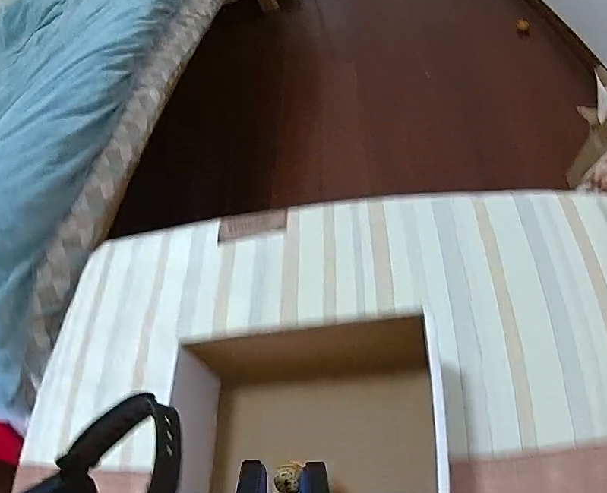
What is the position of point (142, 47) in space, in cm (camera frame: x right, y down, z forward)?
(-30.9, -41.6, 84.6)

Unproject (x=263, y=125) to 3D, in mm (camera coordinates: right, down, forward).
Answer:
(-116, -376, 1413)

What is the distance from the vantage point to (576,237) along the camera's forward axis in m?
0.359

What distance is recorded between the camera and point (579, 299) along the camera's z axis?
1.061 feet

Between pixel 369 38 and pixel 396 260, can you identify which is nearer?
pixel 396 260

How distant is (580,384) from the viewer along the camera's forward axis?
0.925 feet

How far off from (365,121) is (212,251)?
927 millimetres

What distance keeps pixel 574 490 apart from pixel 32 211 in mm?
625

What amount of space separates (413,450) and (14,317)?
0.457 meters

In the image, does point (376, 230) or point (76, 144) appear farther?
point (76, 144)

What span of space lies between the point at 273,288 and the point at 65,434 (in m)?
0.246

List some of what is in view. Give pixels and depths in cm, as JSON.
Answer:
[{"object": "box", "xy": [324, 402], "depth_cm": 32.9}]

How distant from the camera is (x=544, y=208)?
38.7cm

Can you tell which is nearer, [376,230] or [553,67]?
[376,230]

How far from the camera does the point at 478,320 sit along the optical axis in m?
0.338

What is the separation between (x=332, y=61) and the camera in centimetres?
157.2

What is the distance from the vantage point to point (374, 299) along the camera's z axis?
377 millimetres

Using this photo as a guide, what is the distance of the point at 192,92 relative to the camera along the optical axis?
1730mm
